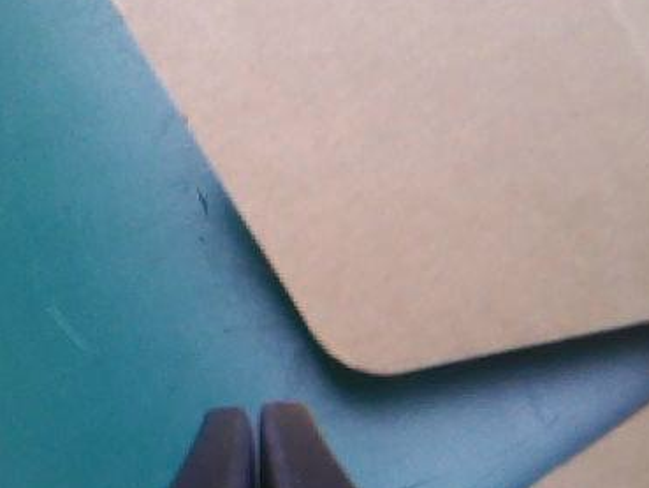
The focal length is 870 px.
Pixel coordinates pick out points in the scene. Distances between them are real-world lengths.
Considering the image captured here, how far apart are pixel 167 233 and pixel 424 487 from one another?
0.095 m

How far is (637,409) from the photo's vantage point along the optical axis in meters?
0.224

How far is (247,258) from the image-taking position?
23.7cm

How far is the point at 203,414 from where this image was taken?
224 millimetres

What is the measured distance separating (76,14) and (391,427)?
0.498 feet

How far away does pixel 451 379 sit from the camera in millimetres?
227

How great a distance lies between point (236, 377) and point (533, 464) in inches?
3.02

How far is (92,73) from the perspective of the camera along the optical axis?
0.253m

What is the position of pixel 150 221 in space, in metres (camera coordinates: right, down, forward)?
(-0.049, -0.006, 0.240)

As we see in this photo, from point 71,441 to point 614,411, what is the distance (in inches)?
5.40

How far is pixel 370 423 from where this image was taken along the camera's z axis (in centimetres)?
22.4

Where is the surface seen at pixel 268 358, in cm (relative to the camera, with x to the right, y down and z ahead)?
(-1.5, 3.0, 22.9)

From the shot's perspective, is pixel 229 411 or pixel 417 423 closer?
pixel 229 411

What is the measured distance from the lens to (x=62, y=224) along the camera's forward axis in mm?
239

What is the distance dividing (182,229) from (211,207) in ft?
0.035

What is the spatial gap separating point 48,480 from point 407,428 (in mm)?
92

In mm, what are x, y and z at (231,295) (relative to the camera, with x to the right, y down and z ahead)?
(-25, 14, 234)

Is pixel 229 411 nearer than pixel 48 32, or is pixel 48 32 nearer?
pixel 229 411

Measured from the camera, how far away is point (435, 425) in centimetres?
22.4

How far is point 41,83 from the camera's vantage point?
0.252 meters

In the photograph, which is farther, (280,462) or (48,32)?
(48,32)
